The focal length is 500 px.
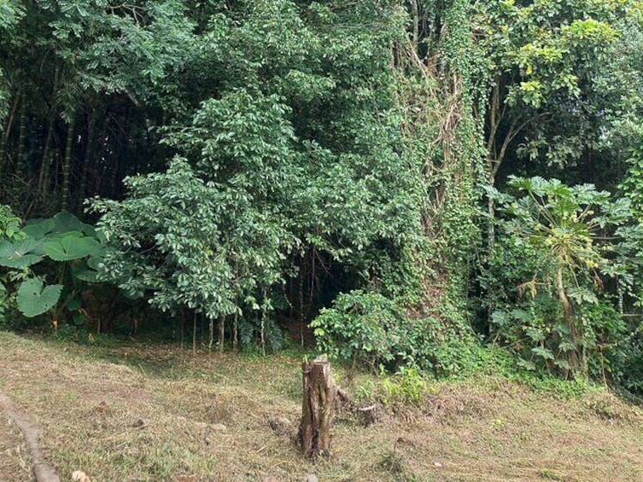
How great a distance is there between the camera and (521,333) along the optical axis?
277 inches

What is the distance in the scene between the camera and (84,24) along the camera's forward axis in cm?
562

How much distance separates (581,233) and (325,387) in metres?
4.41

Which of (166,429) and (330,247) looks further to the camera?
(330,247)

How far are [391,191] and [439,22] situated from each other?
343cm

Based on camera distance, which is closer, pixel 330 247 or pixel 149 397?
pixel 149 397

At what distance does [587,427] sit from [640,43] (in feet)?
18.1

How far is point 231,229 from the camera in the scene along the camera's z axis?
212 inches

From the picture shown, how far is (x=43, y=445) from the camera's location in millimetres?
2907

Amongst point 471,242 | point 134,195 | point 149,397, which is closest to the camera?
point 149,397

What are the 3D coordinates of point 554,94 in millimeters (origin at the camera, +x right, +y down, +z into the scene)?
(3846, -2425, 8325)

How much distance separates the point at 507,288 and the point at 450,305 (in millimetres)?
1037

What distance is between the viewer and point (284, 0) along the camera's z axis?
6.09 m

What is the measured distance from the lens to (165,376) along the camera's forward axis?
564 cm

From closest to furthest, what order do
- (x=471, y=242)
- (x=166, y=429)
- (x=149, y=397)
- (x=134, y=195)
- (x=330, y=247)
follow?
1. (x=166, y=429)
2. (x=149, y=397)
3. (x=134, y=195)
4. (x=330, y=247)
5. (x=471, y=242)

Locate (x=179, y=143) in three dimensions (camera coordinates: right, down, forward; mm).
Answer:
(-1643, -1128, 5734)

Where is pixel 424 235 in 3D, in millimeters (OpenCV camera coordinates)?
(1522, -76, 7388)

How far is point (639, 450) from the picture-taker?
16.4 ft

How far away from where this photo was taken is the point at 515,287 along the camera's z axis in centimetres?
734

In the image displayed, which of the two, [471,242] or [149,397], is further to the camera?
[471,242]

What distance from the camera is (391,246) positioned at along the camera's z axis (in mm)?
7070

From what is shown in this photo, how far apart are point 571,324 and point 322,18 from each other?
5.23 m

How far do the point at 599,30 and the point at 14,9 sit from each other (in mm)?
7541
